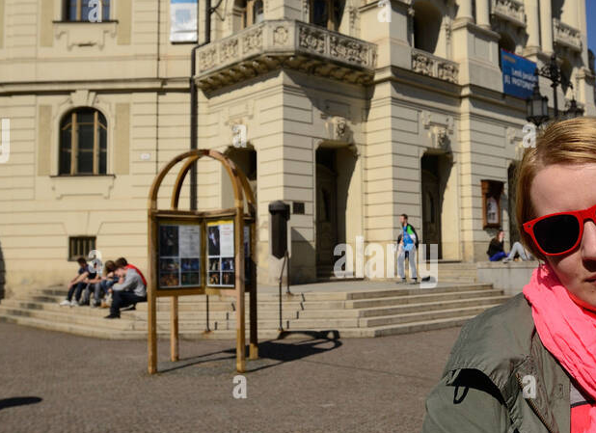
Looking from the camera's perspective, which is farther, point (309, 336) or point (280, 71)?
point (280, 71)

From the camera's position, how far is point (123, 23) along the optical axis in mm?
25684

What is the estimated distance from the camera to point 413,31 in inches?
1003

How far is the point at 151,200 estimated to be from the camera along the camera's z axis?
10.7 metres

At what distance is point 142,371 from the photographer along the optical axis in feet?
32.7

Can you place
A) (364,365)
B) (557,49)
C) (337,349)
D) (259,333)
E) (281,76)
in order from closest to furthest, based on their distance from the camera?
(364,365), (337,349), (259,333), (281,76), (557,49)

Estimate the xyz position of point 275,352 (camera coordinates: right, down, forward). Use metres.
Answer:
(-0.41, 2.58, 11.39)

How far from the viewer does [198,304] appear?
53.0 feet

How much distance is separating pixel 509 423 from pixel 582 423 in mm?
230

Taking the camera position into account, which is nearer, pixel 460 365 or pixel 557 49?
pixel 460 365

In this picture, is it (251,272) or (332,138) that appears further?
(332,138)

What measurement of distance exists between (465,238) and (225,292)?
16.2m

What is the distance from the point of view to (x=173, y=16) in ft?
83.1

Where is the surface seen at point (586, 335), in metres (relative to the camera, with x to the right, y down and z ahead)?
(0.68, 0.27, 1.33)

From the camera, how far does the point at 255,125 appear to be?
22186 mm

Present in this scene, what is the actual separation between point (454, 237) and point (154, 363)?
17560 mm

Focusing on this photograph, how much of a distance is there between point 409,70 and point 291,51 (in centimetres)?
496

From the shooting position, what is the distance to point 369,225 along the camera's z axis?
2282 centimetres

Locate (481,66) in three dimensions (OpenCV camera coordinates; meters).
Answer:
(7.74, -6.21, 25.70)

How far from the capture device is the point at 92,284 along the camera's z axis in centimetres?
1887

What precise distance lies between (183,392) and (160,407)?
0.89 meters

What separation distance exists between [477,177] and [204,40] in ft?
39.1

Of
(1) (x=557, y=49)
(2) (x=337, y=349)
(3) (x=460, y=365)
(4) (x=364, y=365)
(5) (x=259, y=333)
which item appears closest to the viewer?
(3) (x=460, y=365)
